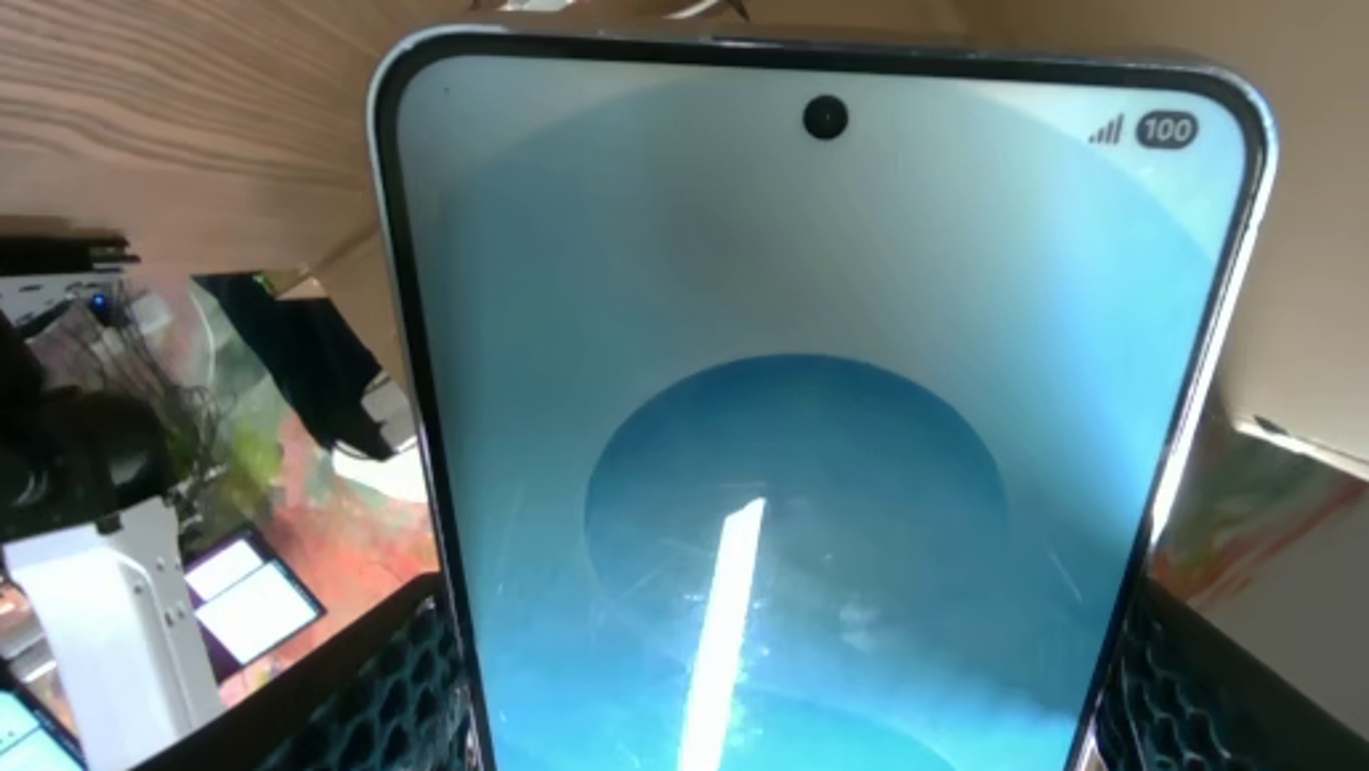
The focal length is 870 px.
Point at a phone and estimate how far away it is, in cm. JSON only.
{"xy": [817, 283], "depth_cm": 7.3}
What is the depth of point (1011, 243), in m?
0.071
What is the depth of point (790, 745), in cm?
9.5
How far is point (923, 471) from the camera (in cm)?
8.0
